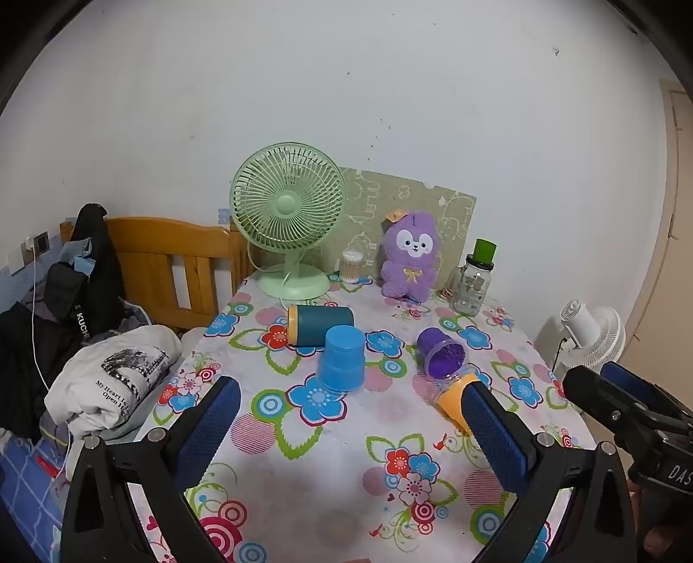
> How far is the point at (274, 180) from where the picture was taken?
about 423 millimeters
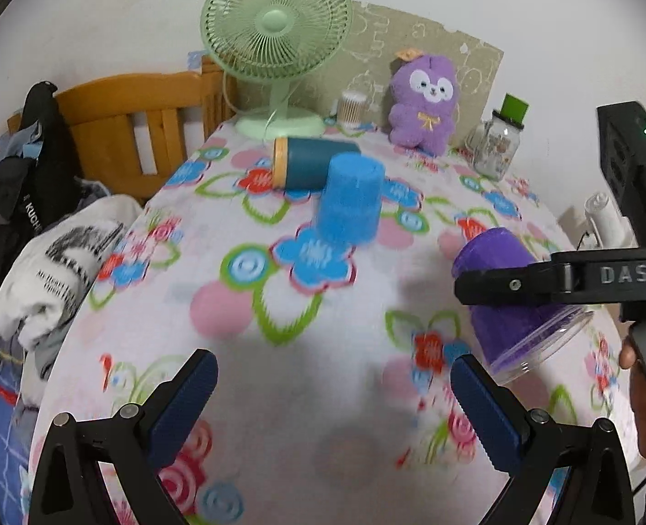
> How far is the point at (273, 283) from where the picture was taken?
about 247 millimeters
